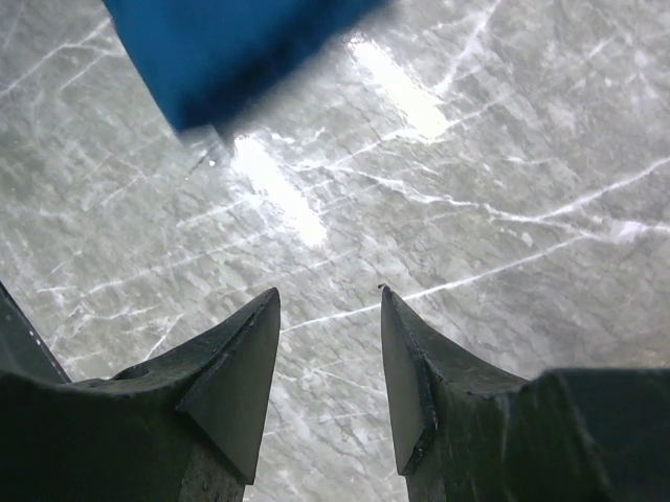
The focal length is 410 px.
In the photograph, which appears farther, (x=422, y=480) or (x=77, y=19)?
(x=77, y=19)

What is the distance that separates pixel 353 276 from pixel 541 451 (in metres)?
0.257

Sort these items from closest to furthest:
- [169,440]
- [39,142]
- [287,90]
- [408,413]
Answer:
[169,440] → [408,413] → [287,90] → [39,142]

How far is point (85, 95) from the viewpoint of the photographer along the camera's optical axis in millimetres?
343

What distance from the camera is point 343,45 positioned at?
0.906 ft

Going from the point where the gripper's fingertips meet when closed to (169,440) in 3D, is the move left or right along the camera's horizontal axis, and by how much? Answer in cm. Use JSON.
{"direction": "left", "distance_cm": 2.0}

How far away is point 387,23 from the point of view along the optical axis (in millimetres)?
266

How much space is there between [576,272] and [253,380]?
220 millimetres

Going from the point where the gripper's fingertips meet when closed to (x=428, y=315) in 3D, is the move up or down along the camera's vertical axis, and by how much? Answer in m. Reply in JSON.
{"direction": "down", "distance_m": 0.027}

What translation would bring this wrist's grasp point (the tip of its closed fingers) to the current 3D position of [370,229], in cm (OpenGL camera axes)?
(2.4, 3.2, -13.6)

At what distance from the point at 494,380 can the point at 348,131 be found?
23.5 cm

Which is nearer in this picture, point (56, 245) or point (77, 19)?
point (77, 19)

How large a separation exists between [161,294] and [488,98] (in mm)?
289

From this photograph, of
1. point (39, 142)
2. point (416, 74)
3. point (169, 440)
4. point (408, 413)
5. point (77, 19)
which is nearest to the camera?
point (169, 440)

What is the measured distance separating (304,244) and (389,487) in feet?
0.628

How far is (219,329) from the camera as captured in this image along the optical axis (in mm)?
104

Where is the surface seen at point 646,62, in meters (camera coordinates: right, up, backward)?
(0.170, 0.105, -0.229)

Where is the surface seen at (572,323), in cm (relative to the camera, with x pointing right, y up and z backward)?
(14.3, -4.7, -25.5)

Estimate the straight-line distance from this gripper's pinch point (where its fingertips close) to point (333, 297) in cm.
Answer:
15.0

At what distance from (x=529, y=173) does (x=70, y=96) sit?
1.213 ft

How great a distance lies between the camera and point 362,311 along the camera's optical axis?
0.963ft

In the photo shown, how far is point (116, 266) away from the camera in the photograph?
1.160ft

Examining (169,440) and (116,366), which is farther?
(116,366)

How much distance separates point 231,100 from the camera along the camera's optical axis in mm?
305

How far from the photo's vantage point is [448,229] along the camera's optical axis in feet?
0.886

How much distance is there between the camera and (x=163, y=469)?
62 mm

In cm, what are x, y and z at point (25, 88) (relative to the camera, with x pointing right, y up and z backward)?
(-28.2, 14.2, -36.1)
